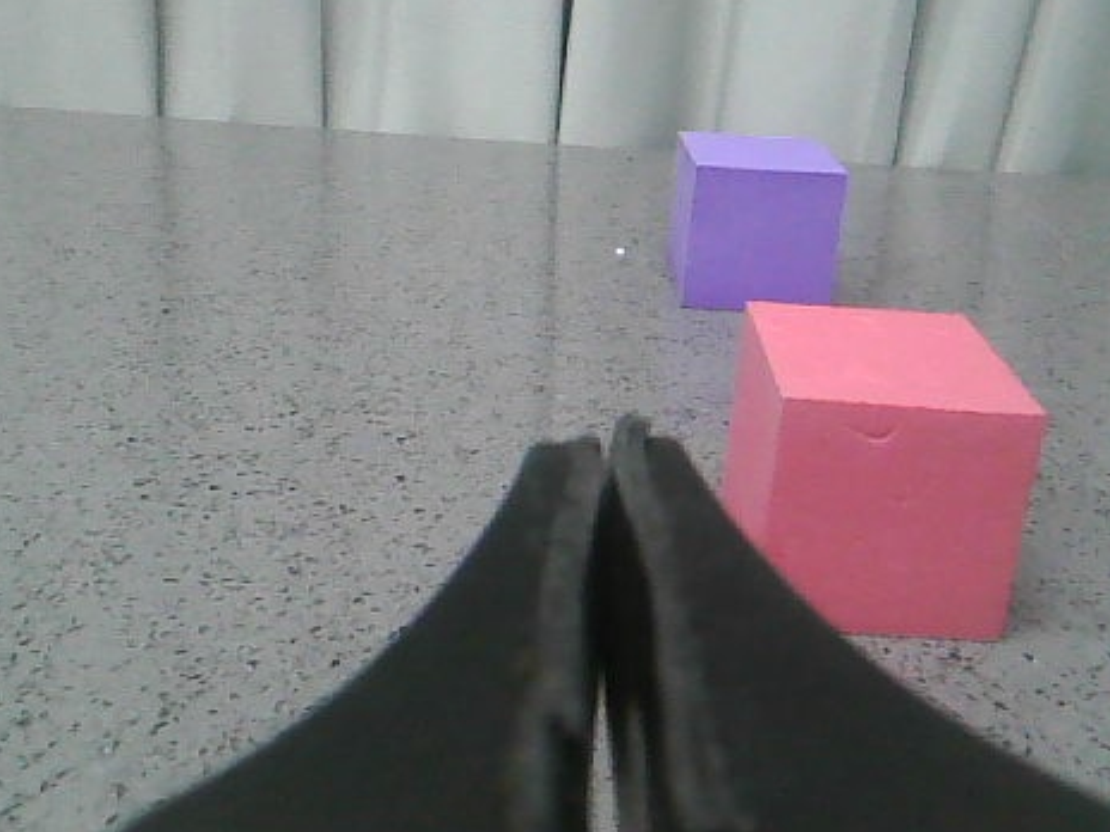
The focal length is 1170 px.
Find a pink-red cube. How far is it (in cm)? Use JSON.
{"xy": [883, 441], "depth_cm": 26.1}
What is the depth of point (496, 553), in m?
0.094
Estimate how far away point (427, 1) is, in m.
0.700
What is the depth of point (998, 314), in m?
0.495
